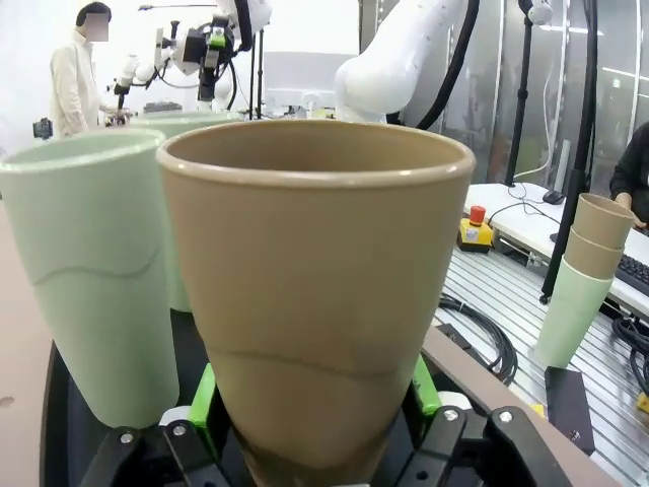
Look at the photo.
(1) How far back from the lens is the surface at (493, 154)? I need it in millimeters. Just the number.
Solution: 2707
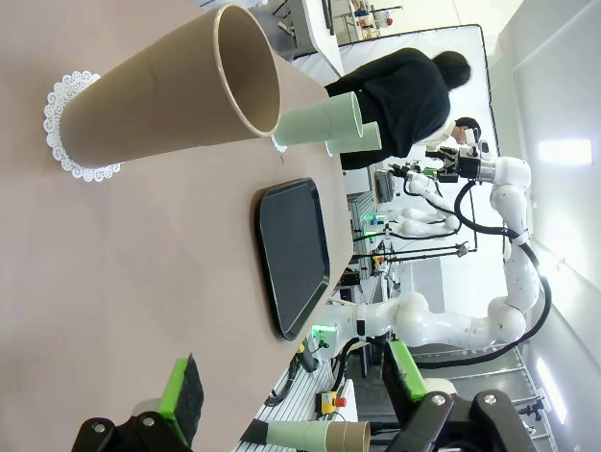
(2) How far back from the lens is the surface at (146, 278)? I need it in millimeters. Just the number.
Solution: 300
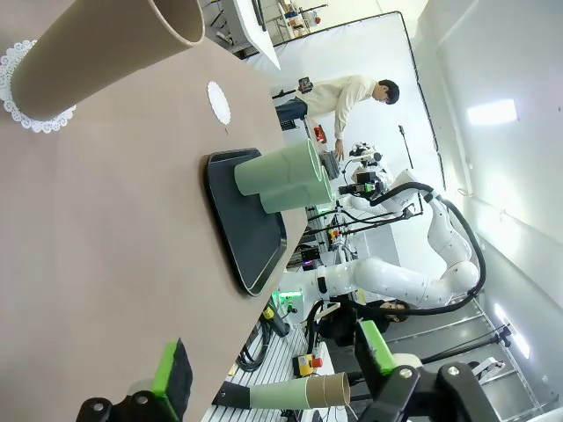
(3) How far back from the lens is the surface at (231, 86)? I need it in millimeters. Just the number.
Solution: 738
